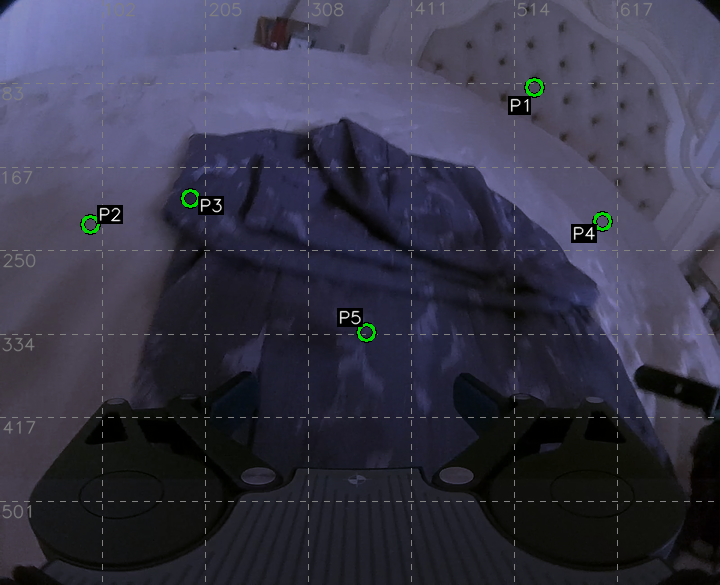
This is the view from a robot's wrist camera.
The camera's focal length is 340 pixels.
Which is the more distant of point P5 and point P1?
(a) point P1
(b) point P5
a
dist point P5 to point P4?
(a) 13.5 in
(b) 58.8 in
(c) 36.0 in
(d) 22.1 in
c
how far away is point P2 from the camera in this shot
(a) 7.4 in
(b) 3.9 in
a
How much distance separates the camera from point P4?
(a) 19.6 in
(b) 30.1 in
b
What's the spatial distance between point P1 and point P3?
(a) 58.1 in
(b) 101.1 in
a
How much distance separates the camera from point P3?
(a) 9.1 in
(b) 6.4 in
a
